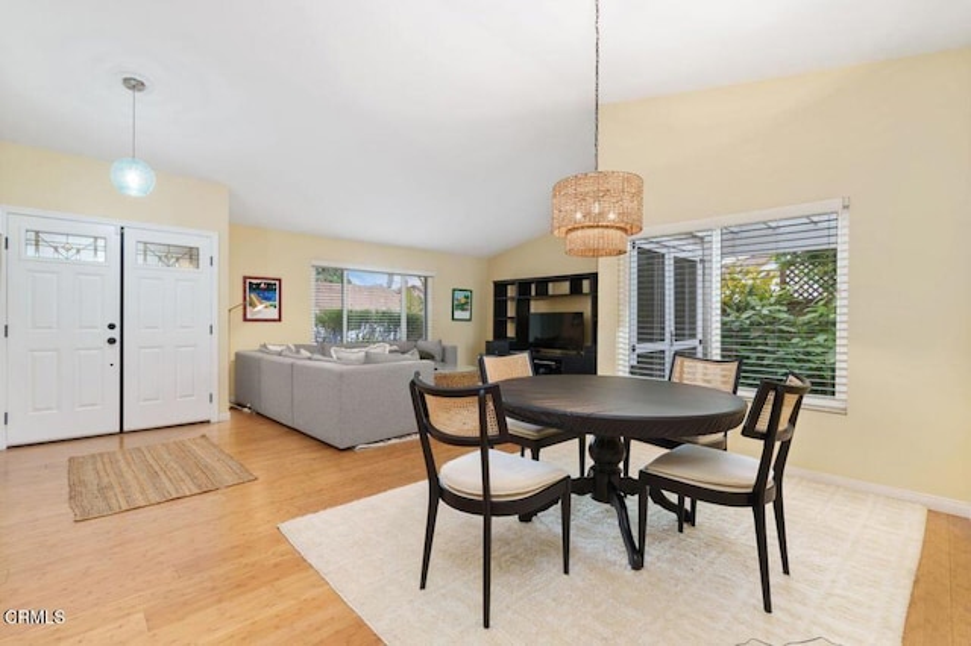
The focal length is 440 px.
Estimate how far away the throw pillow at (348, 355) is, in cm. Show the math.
Edges: (331, 355), (366, 356)
Physical size: about 32.3 cm
Apparent size = sqrt((366 - 331)^2 + (356 - 355)^2) = 35 px
Depth = focal length * physical size / apparent size = 440 * 32.3 / 35 = 406.1 cm
